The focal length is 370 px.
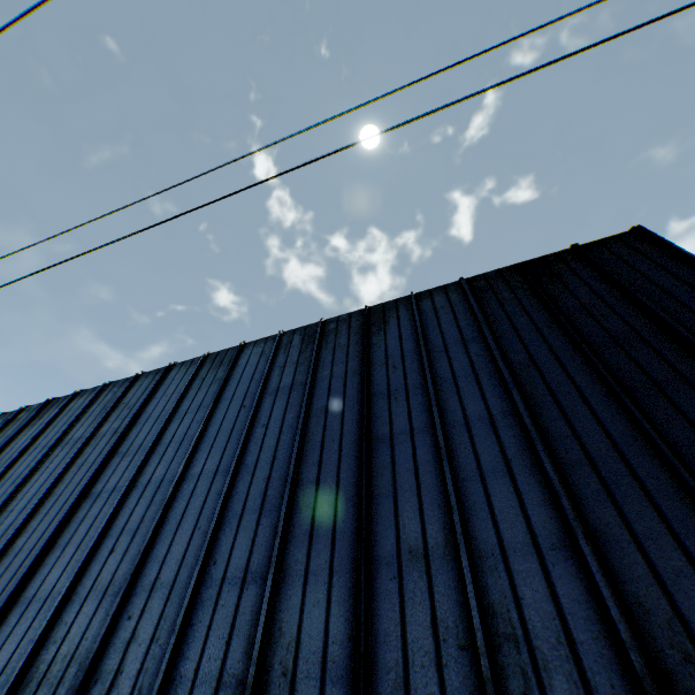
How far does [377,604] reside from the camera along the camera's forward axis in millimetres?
4892

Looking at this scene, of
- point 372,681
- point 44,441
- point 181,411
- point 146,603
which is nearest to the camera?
point 372,681

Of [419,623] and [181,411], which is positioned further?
[181,411]

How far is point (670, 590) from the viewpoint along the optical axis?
13.2ft

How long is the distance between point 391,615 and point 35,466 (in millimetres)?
11323

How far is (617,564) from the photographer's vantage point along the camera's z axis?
4.36 m

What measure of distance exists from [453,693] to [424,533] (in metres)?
1.74

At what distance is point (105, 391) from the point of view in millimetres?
13196

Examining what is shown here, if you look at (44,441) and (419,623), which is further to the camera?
(44,441)

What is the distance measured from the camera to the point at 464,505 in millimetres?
5514

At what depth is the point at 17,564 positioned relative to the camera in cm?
787

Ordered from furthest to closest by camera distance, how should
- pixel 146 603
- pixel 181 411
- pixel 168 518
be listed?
pixel 181 411
pixel 168 518
pixel 146 603

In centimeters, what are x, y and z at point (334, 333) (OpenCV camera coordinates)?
(-39, -40, 1073)

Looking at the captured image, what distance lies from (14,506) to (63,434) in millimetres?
2497

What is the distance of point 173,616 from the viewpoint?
575 centimetres

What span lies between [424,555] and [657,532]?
2.83m

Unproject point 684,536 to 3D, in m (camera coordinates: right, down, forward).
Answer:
(3.92, 2.22, 4.35)

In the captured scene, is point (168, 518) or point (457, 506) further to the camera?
point (168, 518)

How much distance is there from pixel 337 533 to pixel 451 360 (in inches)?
166

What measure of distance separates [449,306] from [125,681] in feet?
30.9

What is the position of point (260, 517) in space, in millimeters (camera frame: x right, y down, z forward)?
(-1569, 3074, 6624)

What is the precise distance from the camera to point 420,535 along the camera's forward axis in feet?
17.7

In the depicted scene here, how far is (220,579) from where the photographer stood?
5959mm
